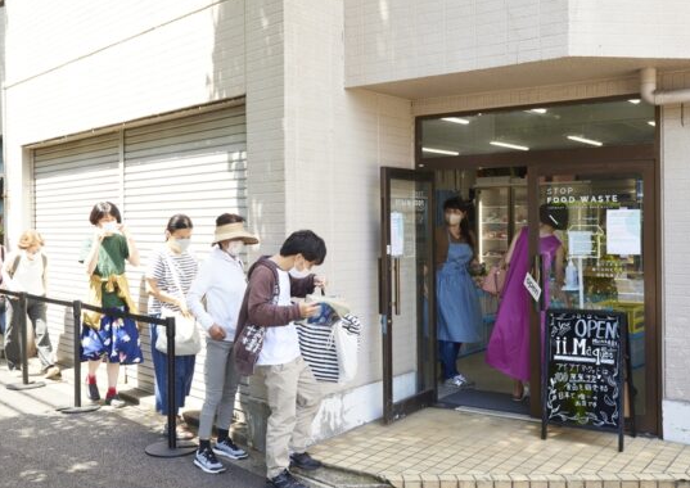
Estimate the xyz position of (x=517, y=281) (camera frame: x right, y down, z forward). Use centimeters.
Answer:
(167, 37, 729)

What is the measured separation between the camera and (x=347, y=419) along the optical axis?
666 cm

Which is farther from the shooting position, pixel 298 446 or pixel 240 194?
pixel 240 194

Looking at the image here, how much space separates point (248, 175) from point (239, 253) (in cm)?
71

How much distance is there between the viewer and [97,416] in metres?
7.08

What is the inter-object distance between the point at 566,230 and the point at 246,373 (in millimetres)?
3210

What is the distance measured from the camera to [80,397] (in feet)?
23.9

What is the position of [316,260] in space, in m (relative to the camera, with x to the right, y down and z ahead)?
(-0.20, 0.11, 5.27)

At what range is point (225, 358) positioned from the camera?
580cm

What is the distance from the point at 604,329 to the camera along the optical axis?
243 inches

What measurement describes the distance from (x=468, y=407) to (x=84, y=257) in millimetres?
4132

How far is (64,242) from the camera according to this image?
31.1 feet

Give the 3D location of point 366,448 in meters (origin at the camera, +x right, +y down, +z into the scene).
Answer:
(0.18, 1.69, 6.16)

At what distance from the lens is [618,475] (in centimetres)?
543

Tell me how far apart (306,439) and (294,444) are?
10 cm

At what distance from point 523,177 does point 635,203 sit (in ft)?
11.8

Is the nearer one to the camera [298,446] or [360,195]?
[298,446]

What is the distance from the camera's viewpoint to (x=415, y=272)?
744cm

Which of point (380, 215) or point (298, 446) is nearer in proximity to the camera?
point (298, 446)

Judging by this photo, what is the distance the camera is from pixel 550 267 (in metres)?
6.73

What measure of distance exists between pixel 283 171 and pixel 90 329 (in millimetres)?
2656
